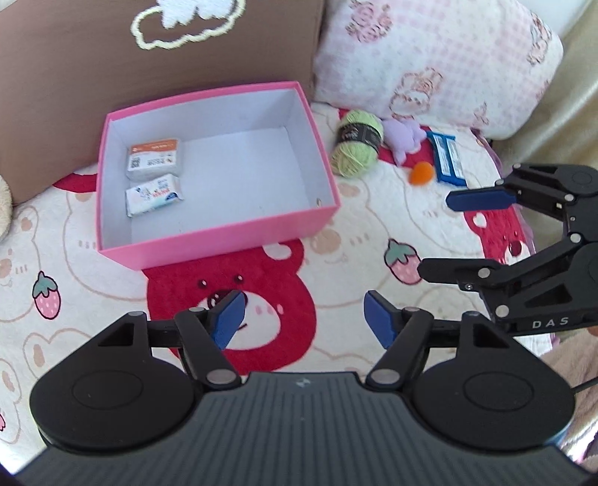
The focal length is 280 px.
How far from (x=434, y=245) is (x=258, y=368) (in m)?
0.347

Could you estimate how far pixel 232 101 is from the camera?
0.369 m

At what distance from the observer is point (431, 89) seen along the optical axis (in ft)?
1.517

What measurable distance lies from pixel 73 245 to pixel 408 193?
1.895 ft

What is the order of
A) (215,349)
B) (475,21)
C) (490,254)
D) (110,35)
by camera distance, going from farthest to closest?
(490,254), (475,21), (110,35), (215,349)

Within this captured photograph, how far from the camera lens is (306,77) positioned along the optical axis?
1.336 ft

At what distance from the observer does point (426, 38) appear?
14.11 inches

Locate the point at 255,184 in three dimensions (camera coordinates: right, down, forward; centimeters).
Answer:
(-7.1, -7.0, 42.3)

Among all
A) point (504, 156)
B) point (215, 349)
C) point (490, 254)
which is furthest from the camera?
point (504, 156)

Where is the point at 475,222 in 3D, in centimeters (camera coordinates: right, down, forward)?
(35.1, -1.5, 48.2)

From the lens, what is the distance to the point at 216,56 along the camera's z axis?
12.29 inches

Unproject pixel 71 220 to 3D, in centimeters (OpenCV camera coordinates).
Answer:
(-37.6, -1.7, 34.3)

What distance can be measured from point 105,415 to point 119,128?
41.7 centimetres

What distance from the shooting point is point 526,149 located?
2.245 ft

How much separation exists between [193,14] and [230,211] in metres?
0.290

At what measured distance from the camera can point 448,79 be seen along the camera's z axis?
441 mm

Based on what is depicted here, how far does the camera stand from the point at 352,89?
45.0 centimetres

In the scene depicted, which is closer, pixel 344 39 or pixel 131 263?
pixel 131 263

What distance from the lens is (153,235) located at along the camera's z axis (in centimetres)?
36.8

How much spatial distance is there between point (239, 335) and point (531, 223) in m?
0.917

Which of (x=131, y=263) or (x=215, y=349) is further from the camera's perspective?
(x=131, y=263)

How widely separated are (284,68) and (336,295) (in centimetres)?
34.3

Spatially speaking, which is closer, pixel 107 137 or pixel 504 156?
pixel 107 137
